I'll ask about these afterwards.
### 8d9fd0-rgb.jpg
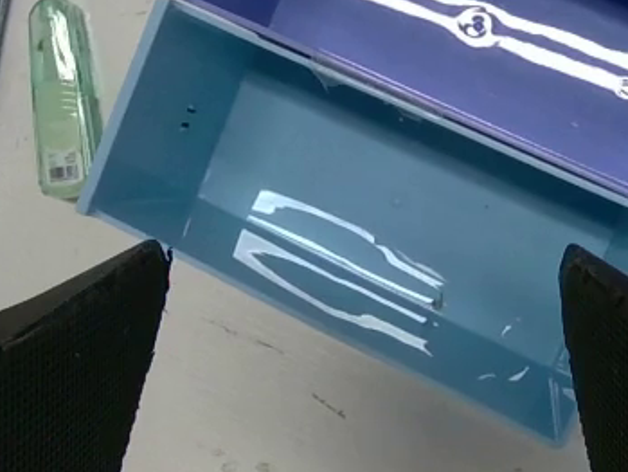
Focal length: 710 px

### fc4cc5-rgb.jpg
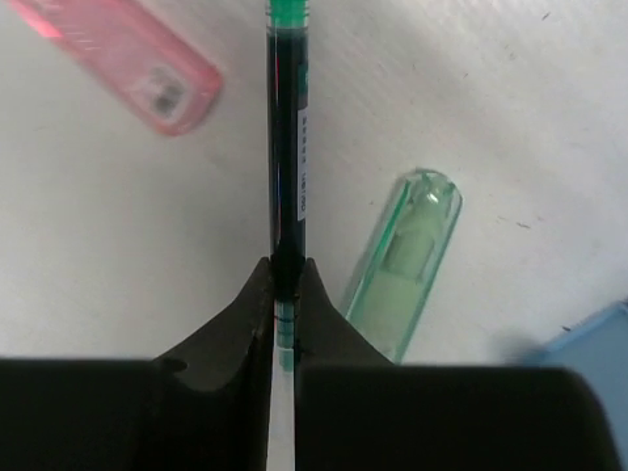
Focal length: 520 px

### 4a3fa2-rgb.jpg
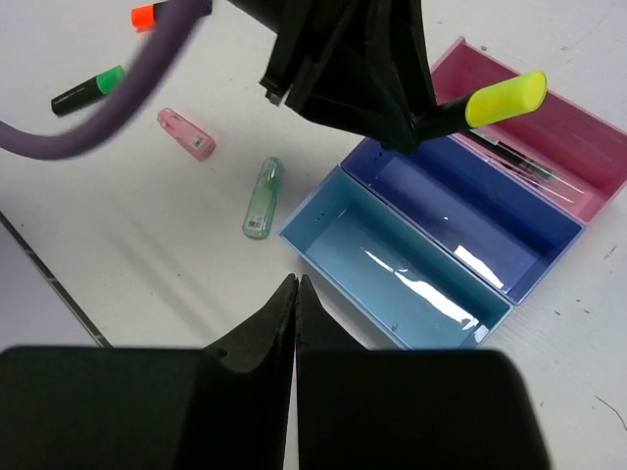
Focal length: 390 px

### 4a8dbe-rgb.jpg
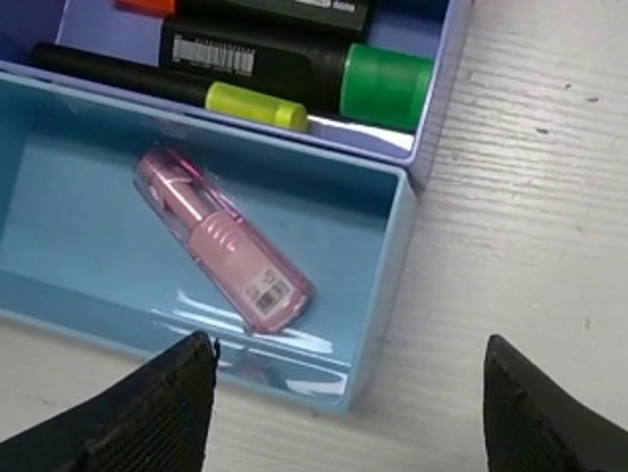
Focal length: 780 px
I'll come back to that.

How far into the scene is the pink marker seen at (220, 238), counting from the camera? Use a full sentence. The pink marker seen at (220, 238) sits 293 millimeters from the camera.
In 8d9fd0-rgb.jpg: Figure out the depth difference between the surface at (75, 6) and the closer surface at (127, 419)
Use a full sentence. From the camera, the surface at (75, 6) is more distant than the surface at (127, 419) by 173 millimeters.
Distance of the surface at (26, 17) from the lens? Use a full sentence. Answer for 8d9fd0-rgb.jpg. The surface at (26, 17) appears at a camera distance of 320 millimeters.
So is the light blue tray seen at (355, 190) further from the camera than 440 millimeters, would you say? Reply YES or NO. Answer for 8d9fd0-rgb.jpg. NO.
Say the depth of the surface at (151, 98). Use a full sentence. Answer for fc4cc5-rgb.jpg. The z-distance from the camera to the surface at (151, 98) is 167 millimeters.
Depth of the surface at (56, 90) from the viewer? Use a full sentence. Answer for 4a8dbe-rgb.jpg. The surface at (56, 90) has a depth from the camera of 247 millimeters.
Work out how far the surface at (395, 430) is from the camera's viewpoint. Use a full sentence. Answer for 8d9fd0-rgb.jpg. The surface at (395, 430) lies at roughly 290 millimeters from the camera.
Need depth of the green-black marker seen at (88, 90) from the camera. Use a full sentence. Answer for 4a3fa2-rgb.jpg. In camera coordinates, the green-black marker seen at (88, 90) has a depth of 471 millimeters.
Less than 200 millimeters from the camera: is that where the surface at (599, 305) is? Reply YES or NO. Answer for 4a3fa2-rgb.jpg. NO.
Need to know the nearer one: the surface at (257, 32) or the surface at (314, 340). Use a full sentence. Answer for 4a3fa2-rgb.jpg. Of the surface at (314, 340) and the surface at (257, 32), the one nearer the lens is the surface at (314, 340).
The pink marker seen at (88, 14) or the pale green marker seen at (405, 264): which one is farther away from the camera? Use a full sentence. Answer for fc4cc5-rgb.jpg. Comparing the pale green marker seen at (405, 264) and the pink marker seen at (88, 14), the more distant object is the pale green marker.
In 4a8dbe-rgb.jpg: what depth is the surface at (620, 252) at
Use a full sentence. The distance from the camera to the surface at (620, 252) is 279 millimeters.
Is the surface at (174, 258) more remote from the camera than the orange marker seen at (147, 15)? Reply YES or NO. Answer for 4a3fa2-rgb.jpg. NO.
